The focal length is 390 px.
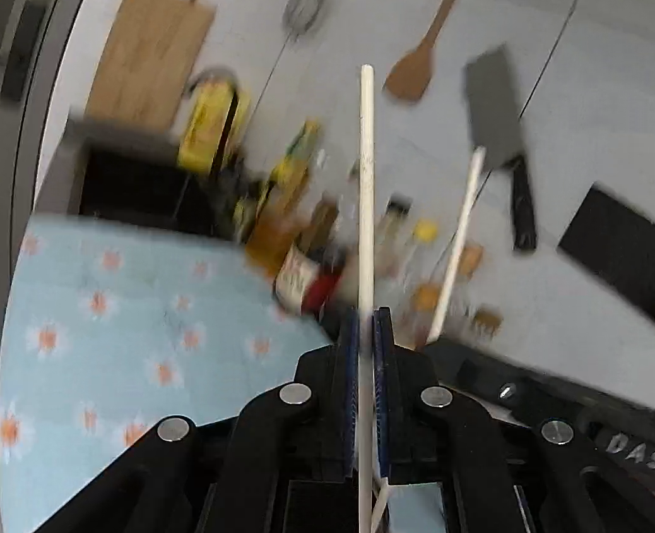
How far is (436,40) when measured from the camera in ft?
1.826

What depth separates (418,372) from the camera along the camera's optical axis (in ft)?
0.307

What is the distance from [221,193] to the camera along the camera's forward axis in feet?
3.033

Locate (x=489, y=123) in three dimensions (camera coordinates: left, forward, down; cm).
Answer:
(-21.6, 46.7, -19.0)

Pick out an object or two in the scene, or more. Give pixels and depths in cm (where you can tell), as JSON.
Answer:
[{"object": "black cylindrical holder", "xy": [325, 527]}, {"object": "white chopstick", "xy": [366, 180], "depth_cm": 13.2}]

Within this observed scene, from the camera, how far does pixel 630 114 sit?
12.57 inches

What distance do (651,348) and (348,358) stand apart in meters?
0.394

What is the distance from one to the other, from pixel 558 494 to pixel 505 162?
47.0 cm

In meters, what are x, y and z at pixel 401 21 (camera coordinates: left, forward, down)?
(-0.133, 0.625, -0.462)

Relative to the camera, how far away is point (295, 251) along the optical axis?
0.625 metres

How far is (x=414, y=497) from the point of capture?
1.305 feet

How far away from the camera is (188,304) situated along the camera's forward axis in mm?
546

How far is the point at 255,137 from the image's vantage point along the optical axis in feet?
3.435

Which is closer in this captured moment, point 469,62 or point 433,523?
point 433,523

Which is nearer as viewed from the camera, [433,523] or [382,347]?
[382,347]

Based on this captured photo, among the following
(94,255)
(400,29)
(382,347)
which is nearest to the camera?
(382,347)

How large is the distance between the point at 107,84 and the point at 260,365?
81.9cm

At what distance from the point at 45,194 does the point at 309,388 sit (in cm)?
72.1
